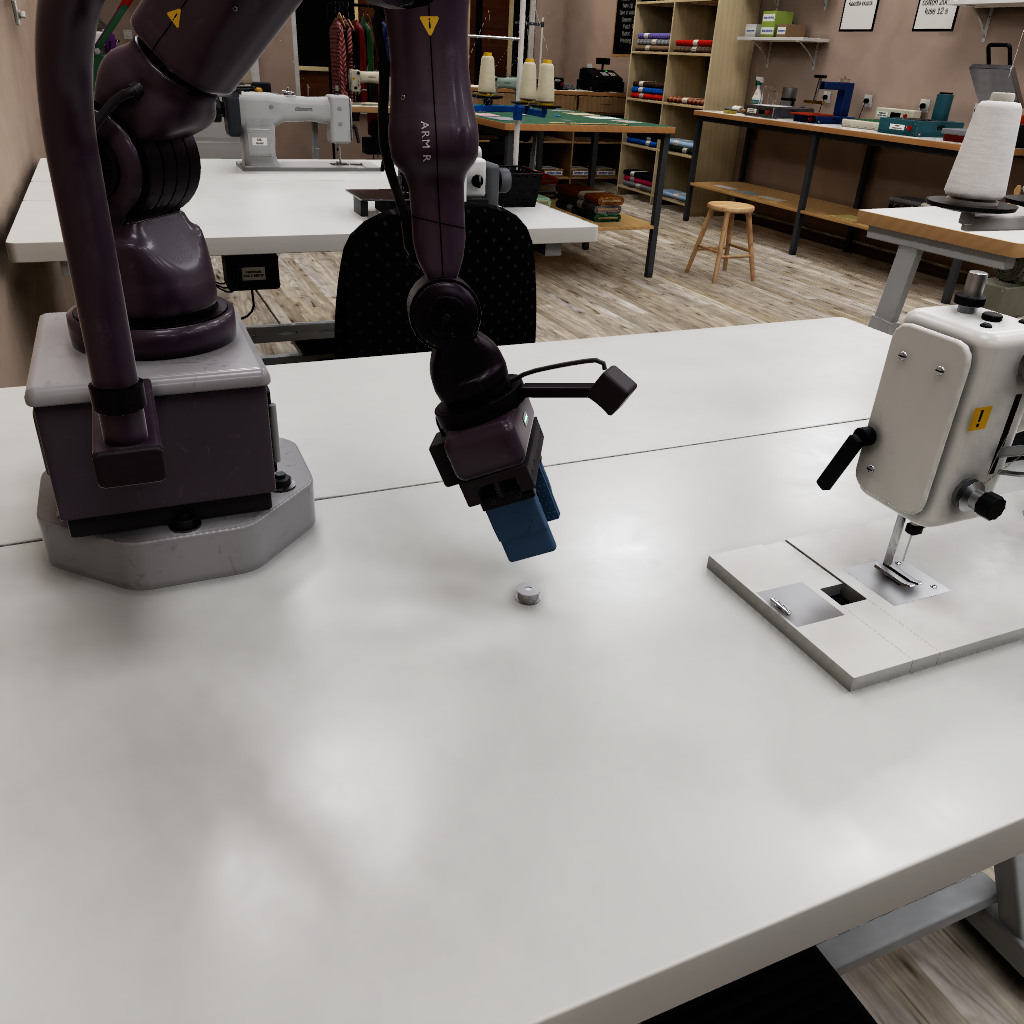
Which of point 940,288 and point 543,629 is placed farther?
point 940,288

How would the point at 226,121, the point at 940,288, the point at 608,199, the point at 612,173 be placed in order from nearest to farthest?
the point at 226,121 < the point at 608,199 < the point at 940,288 < the point at 612,173

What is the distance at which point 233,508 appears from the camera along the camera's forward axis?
2.293 ft

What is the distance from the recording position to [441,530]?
793 mm

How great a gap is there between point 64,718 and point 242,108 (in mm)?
2822

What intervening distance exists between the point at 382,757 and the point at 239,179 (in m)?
2.659

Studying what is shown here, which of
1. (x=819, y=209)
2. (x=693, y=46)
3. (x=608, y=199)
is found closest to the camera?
(x=608, y=199)

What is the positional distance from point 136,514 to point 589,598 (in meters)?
0.375

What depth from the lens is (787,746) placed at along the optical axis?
56.2 centimetres

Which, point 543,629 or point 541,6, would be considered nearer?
point 543,629

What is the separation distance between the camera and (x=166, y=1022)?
0.385 meters

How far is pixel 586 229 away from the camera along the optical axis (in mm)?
2284

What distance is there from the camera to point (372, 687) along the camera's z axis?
59.3 cm

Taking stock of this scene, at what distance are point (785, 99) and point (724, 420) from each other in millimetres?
6540

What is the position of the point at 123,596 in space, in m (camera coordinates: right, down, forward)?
(-0.315, 0.068, 0.675)

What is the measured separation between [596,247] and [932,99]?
95.25 inches

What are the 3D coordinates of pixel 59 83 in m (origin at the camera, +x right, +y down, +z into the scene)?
(-0.225, -0.213, 0.414)

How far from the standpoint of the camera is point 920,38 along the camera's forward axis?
562.8 cm

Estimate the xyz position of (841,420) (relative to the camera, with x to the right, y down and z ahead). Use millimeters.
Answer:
(434, -120, 1097)

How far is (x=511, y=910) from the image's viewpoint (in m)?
0.444

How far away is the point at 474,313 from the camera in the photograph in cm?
57.3

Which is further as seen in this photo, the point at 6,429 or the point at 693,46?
the point at 693,46

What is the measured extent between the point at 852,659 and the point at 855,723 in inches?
2.25
